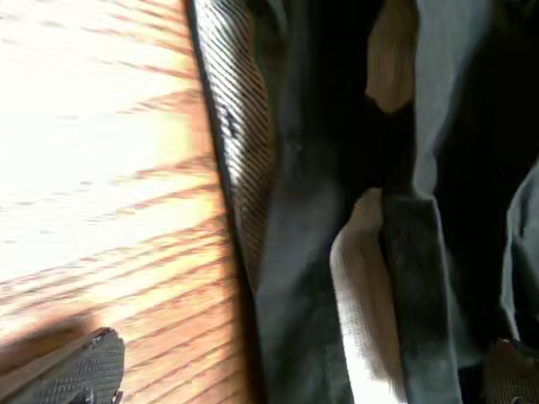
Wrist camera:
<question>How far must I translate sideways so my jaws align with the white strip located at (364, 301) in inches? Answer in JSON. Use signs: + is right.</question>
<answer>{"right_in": 0.8}</answer>
